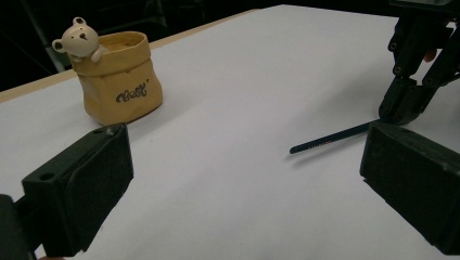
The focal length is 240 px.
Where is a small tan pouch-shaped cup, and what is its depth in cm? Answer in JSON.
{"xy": [118, 80], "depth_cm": 22.8}
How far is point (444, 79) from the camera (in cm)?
18.7
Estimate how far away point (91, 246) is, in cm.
15.3
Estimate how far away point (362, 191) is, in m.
0.173
